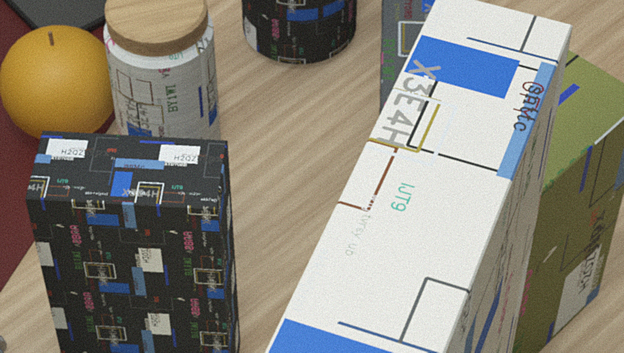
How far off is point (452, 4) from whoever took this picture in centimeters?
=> 56.6 cm
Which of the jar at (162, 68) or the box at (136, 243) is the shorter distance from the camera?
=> the box
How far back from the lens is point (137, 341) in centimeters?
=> 76.1 cm
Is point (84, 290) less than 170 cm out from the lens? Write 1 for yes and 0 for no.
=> 1
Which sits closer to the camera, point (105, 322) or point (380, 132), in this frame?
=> point (380, 132)
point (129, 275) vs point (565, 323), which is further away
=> point (565, 323)
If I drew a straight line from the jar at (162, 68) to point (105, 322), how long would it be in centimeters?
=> 16.0 cm
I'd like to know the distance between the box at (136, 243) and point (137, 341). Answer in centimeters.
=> 8.4 cm
